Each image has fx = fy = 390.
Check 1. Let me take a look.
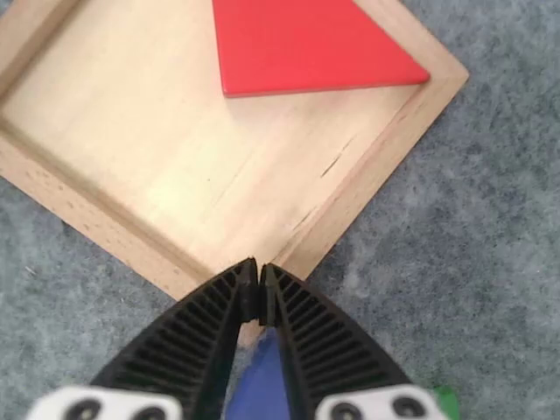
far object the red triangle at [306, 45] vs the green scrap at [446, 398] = green scrap
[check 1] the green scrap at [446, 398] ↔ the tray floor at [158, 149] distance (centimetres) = 14.2
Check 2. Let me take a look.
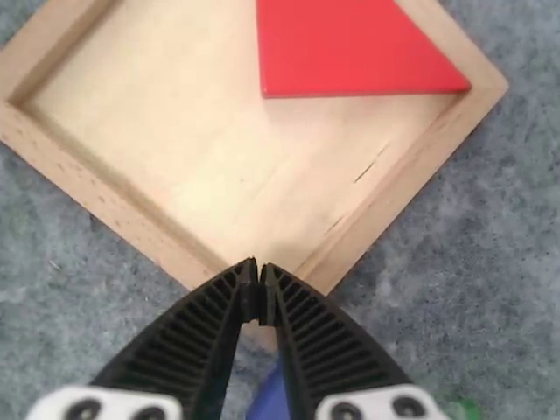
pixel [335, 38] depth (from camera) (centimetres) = 12.4
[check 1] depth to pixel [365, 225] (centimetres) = 14.5
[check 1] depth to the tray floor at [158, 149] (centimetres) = 13.2
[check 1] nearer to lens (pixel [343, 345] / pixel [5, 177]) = pixel [343, 345]
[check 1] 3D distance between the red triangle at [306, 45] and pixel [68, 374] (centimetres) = 13.8
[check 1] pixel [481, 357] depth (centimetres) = 15.8
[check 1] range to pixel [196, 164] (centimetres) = 13.4
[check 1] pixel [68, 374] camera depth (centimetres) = 13.9
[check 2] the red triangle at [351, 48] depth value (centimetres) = 12.5
